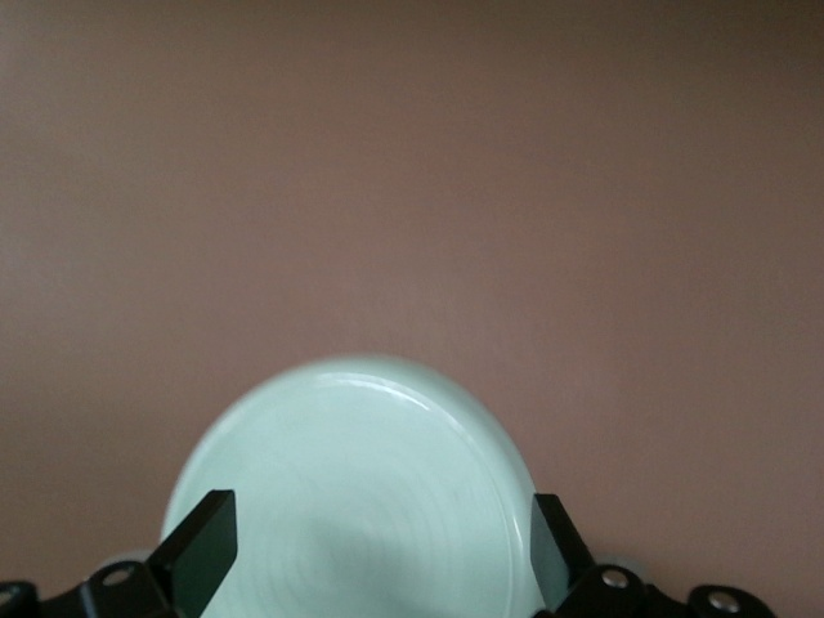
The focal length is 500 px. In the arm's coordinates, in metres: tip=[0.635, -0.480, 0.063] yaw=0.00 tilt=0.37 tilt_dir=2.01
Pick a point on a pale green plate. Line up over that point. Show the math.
Pale green plate: pixel (384, 489)
Where the gripper would land: (411, 488)
Gap right in the image ≈ -0.012 m
Gap up in the image ≈ 0.000 m
Image right, in the arm's axes = (cos(yaw), sin(yaw)) = (cos(0.00), sin(0.00)) = (1.000, 0.000)
Image up, in the arm's axes = (-sin(yaw), cos(yaw)) = (0.000, 1.000)
Move = gap right × image right + gap up × image up = -0.012 × (1.000, 0.000) + 0.000 × (0.000, 1.000) = (-0.012, 0.000) m
Goal = tip + move = (0.635, -0.480) + (-0.012, 0.000) = (0.623, -0.480) m
Distance to move = √((-0.012)² + 0.000²) = 0.012 m
Lined up already (within 0.02 m)? 0.012 < 0.02, so yes
